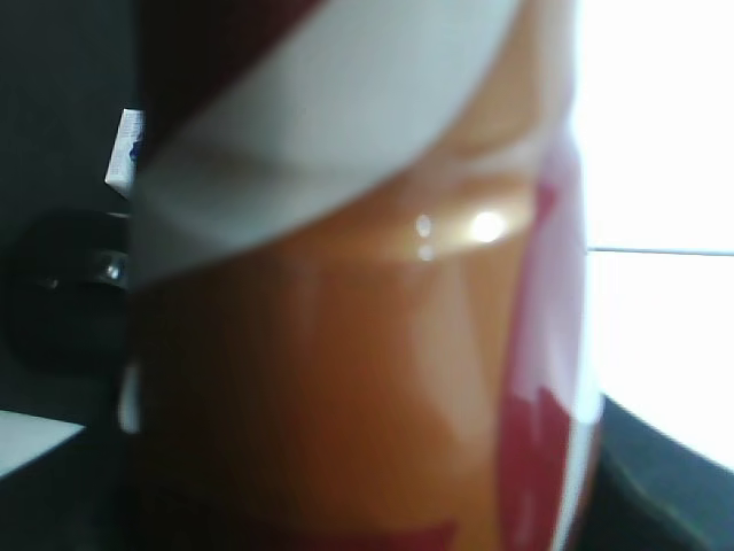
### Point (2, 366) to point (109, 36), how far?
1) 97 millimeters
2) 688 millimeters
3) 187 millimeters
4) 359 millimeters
3

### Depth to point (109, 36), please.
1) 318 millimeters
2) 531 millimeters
1

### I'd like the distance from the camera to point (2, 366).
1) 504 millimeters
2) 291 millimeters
2

